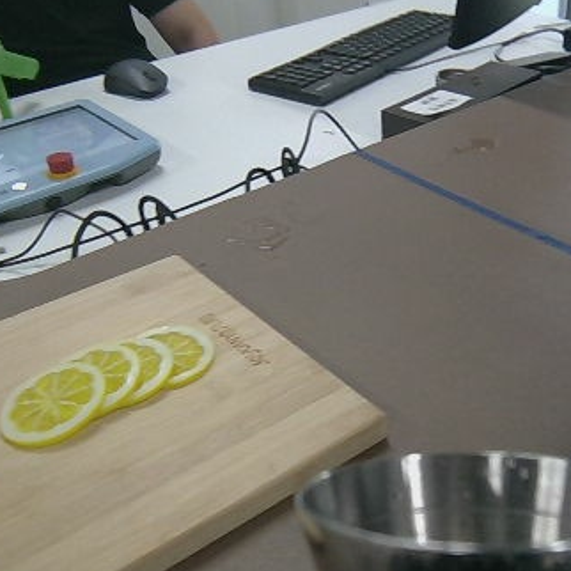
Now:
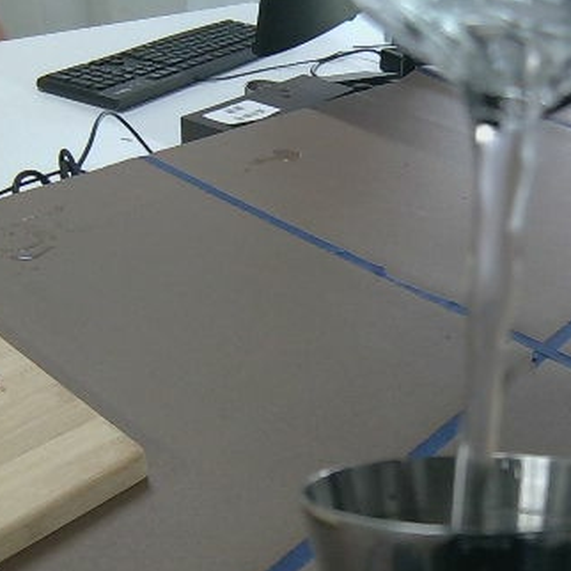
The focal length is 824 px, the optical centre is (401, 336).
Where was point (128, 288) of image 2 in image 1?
[354, 273]
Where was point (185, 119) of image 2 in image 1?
[385, 112]
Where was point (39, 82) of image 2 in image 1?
[251, 83]
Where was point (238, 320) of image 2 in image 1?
[451, 301]
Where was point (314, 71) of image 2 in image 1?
[499, 56]
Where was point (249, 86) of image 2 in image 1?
[440, 75]
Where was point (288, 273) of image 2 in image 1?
[492, 257]
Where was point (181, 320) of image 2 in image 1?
[402, 301]
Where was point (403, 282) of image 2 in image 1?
out of view
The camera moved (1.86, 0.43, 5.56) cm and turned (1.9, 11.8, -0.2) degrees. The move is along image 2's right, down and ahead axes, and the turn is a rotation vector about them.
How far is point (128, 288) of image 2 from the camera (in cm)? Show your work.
Match in image 1: (354, 273)
Lens distortion: small
With the camera's turn undone = (354, 273) rotated by (-1.9, -11.8, 0.2) degrees = (180, 298)
Parallax in x = 180 − 128 = 52 px
Pixels from centre = 180 − 401 = -221 px
Depth = (focal length × move right − pixels from centre × move ahead) ÷ parallax = (824 × 1.86 − (-221) × 5.56) ÷ 52 = (1532.64 − (-1228.76)) ÷ 52 = 2761.4 ÷ 52 = 53.1 cm
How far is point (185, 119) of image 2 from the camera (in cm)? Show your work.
Match in image 1: (385, 112)
Lens distortion: small
With the camera's turn undone = (385, 112) rotated by (-1.9, -11.8, 0.2) degrees = (214, 136)
Parallax in x = 214 − 185 = 29 px
Pixels from centre = 214 − 401 = -187 px
Depth = (focal length × move right − pixels from centre × move ahead) ÷ parallax = (824 × 1.86 − (-187) × 5.56) ÷ 29 = (1532.64 − (-1039.72)) ÷ 29 = 2572.36 ÷ 29 = 88.7 cm
